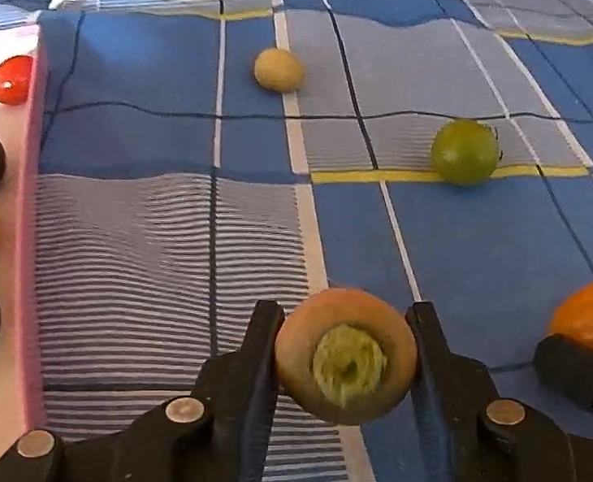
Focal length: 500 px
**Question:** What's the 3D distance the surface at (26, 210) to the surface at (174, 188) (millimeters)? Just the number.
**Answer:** 69

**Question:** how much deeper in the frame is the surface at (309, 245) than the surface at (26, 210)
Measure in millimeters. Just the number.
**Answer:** 31

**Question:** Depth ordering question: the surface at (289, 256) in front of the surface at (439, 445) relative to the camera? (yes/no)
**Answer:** no

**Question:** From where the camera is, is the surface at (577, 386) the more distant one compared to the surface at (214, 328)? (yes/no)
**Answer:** no

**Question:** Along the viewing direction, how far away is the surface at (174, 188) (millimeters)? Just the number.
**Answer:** 219

